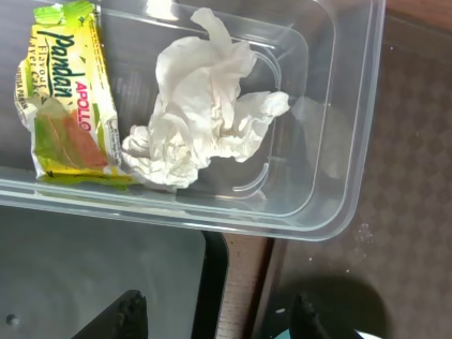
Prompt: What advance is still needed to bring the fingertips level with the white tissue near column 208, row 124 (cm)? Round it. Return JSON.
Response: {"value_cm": 13}

